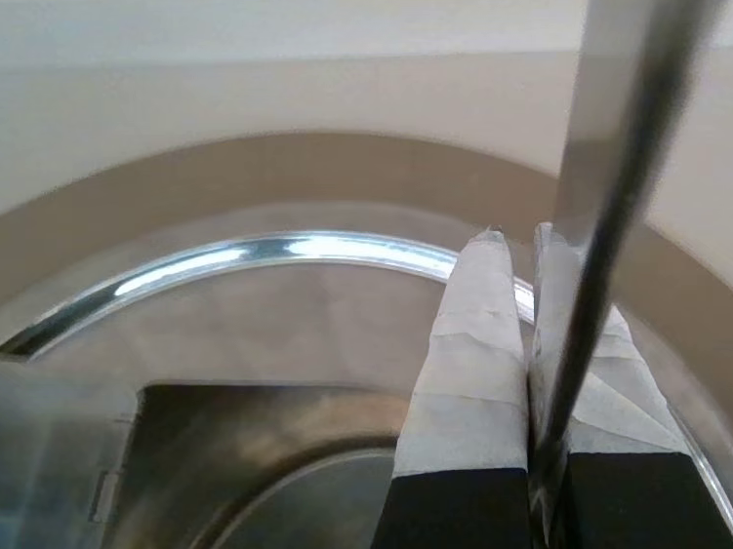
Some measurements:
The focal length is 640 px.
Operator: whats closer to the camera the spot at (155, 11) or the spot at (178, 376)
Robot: the spot at (178, 376)
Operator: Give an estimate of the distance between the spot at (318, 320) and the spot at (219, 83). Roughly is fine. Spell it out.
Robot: one hundred eighteen millimetres
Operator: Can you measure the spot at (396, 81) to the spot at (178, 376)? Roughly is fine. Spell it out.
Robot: one hundred forty-two millimetres
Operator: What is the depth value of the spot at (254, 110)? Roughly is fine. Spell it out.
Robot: two hundred fifty-eight millimetres
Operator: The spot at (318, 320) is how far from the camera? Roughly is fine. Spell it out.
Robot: two hundred four millimetres
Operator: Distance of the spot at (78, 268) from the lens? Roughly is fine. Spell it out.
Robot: two hundred fifteen millimetres
